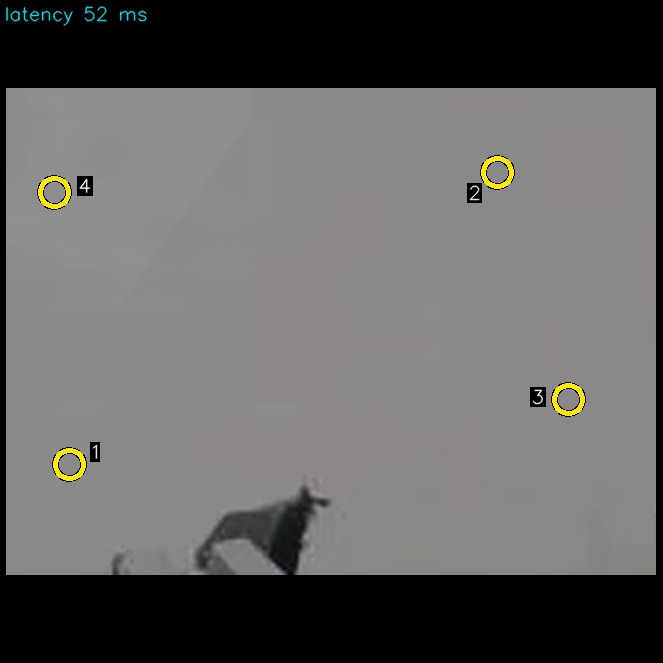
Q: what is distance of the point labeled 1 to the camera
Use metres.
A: 0.55 metres
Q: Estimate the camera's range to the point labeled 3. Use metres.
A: 0.55 metres
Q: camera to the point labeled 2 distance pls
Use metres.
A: 0.57 metres
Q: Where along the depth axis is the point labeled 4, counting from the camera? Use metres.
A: 0.57 metres
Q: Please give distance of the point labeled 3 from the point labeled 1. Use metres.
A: 0.28 metres
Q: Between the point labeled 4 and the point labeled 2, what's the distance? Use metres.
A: 0.26 metres
